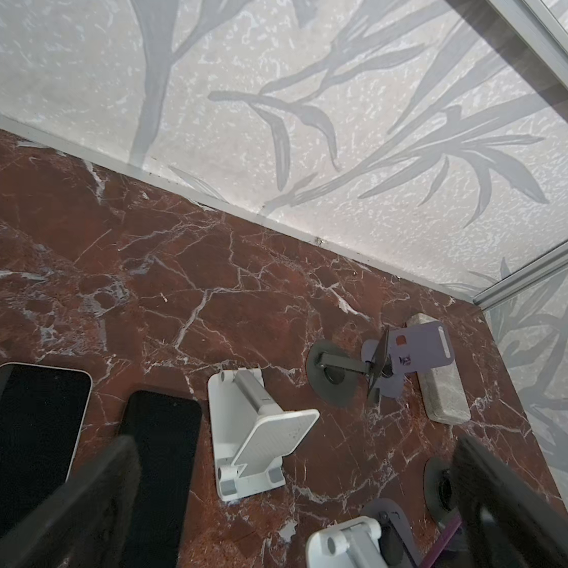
* **the white stand at [257, 433] left or right of hand:** Left
* **the white stand at [257, 433] forward offset from fingertips along the tool axis:** 126mm
* **gripper advance to level with the phone at [17, 450]:** 104mm
* **the phone at [17, 450] left or right of hand:** Left
